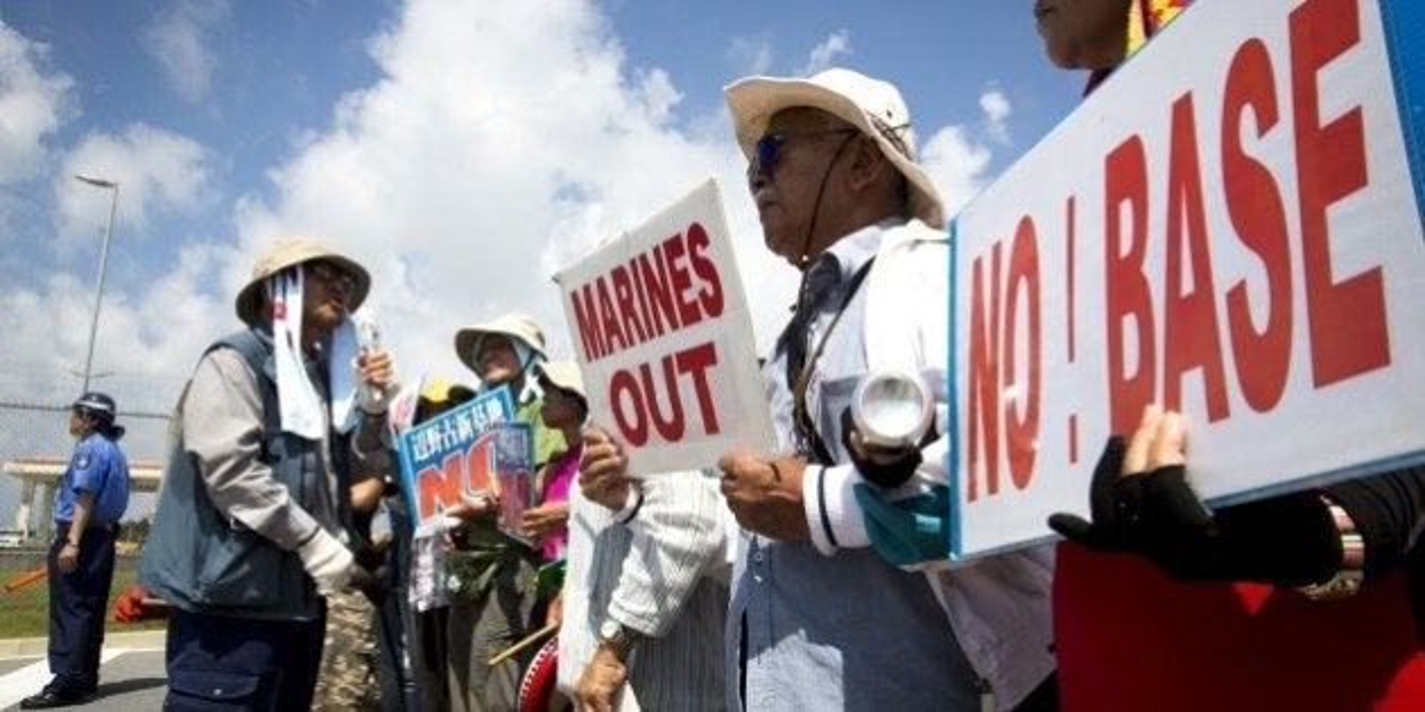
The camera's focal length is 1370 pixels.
Depth comparison between the wide-brim sun hat near 847,107 and the white neck towel near 295,365: which is farther?
Answer:
The white neck towel.
How long is the wide-brim sun hat near 847,107 in reality?
Answer:
~1.1 ft.
Compute the depth of the lanyard near 804,378 in camera coordinates.
Answer:
~6.0 ft.
Before I go further, how long is the eyeglasses near 776,143?
Answer:
~0.6 ft.
